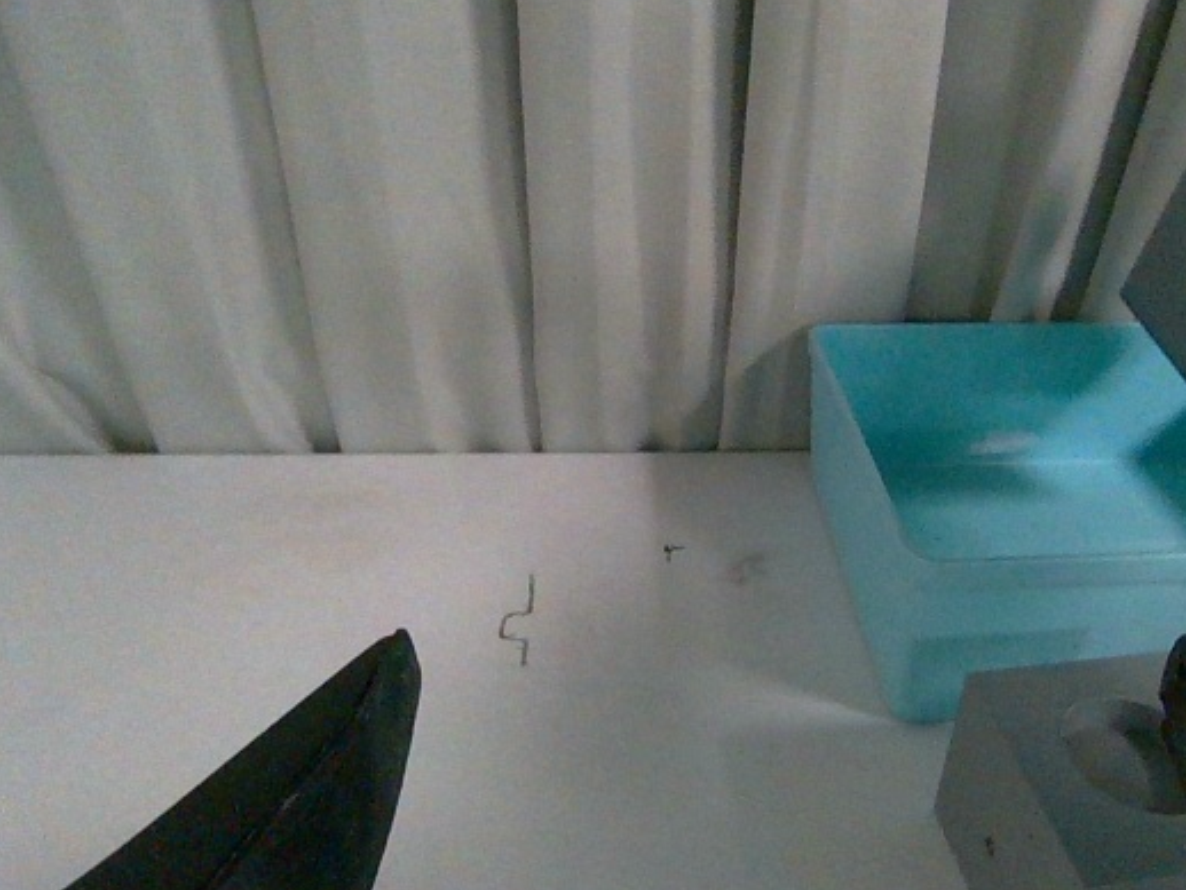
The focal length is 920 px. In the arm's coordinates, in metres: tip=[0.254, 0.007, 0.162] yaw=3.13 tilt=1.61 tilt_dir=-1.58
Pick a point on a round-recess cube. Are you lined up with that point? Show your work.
Round-recess cube: at (1079, 808)
Where the gripper would land if lowered vertically: below the picture
Gap right in the picture ≈ 0.125 m
Gap up in the picture ≈ 0.126 m
Picture right, in the arm's axes = (cos(yaw), sin(yaw)) = (cos(3.13), sin(3.13)) = (-1.000, 0.012)
Picture up, in the arm's axes = (-sin(yaw), cos(yaw)) = (-0.012, -1.000)
Move = gap right * picture right + gap up * picture up = 0.125 * (-1.000, 0.012) + 0.126 * (-0.012, -1.000) = (-0.127, -0.124) m
Goal = tip + move = (0.254, 0.007) + (-0.127, -0.124) = (0.127, -0.117) m
Distance to move = sqrt((-0.127)^2 + (-0.124)^2) = 0.177 m
Lined up (within 0.02 m)? 0.177 >= 0.02, so no
